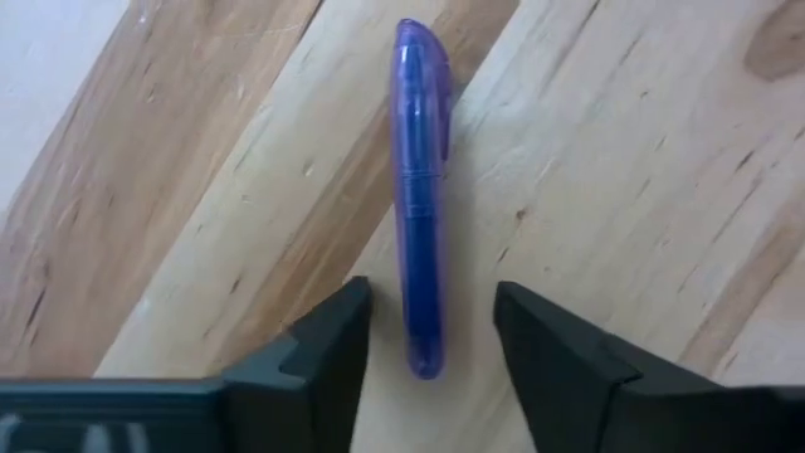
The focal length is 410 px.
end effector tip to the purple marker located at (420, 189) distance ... 4.1 cm
